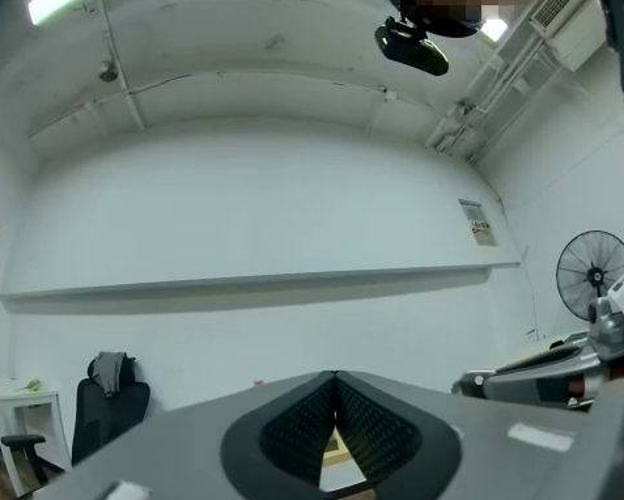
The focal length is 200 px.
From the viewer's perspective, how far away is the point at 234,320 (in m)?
1.156

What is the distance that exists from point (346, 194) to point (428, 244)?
2.560 feet

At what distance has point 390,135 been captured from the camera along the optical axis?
210.9 centimetres

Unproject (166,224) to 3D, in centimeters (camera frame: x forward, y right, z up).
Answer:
(121.7, -97.8, 19.3)

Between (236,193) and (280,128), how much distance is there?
2.956 ft

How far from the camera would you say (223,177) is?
1447 mm

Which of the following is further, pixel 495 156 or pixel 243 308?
pixel 495 156

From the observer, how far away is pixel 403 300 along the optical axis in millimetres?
1359

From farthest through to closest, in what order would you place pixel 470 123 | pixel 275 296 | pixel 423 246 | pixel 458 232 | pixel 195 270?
pixel 470 123, pixel 458 232, pixel 423 246, pixel 275 296, pixel 195 270

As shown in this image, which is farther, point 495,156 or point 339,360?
point 495,156

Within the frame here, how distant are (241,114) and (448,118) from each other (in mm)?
2237

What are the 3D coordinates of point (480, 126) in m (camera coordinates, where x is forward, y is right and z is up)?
(1.816, 2.063, 1.695)

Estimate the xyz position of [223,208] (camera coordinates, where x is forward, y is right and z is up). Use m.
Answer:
(1.320, -0.605, 0.287)

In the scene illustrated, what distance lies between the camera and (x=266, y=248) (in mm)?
1226

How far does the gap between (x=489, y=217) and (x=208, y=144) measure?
3056mm

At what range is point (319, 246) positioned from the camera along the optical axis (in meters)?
1.281

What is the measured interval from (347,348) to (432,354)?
0.700 meters

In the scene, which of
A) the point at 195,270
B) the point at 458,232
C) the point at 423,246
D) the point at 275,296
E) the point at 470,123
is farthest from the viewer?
the point at 470,123

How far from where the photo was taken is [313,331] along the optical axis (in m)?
1.181

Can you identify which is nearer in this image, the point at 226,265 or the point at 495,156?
the point at 226,265

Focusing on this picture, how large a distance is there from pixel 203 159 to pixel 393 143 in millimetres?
1915

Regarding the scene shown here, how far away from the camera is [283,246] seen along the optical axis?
1.244 m

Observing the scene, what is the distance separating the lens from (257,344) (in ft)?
3.621
